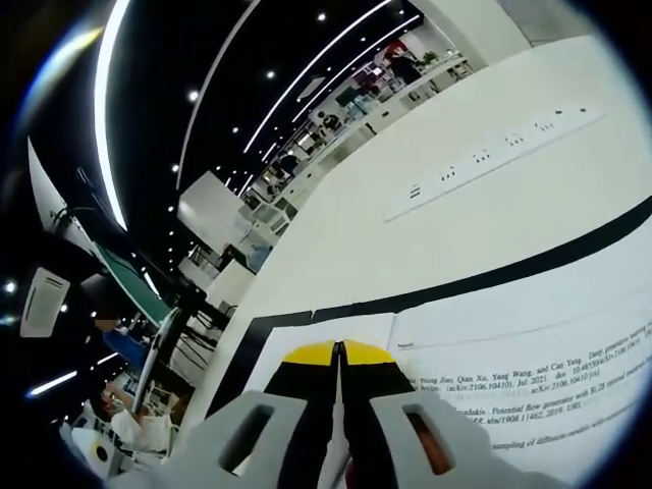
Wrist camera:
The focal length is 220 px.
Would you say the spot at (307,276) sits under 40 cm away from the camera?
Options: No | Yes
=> Yes
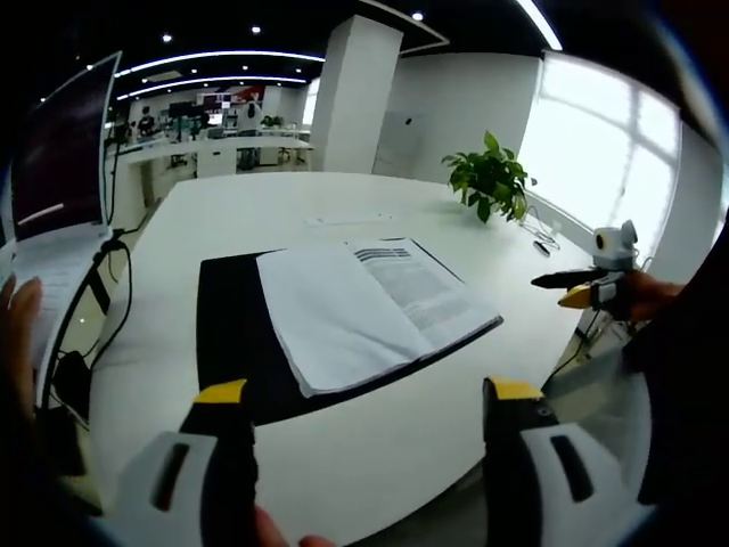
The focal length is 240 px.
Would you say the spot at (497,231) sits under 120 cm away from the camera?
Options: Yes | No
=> Yes
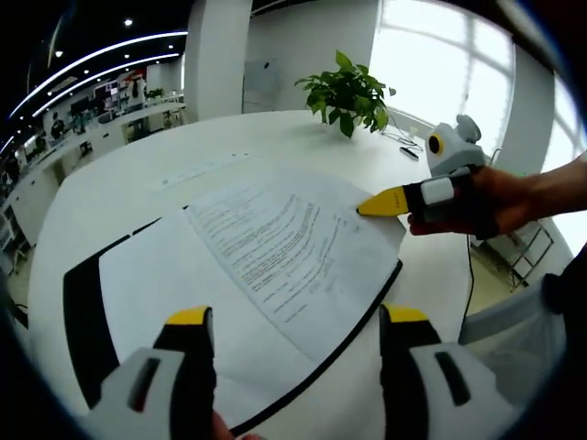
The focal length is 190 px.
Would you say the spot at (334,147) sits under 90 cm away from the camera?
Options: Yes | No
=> Yes
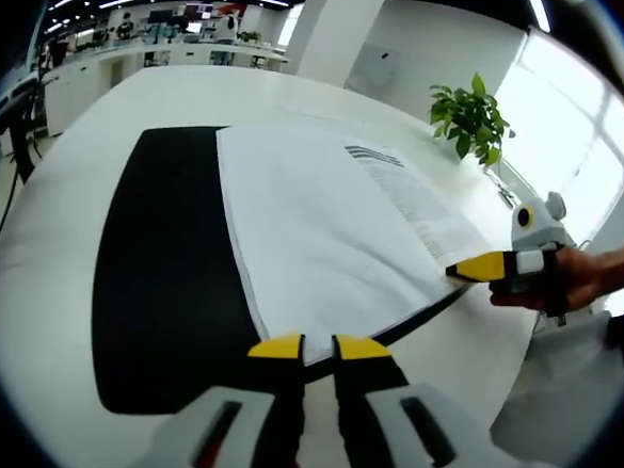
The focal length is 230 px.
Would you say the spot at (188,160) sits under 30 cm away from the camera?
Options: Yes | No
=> Yes
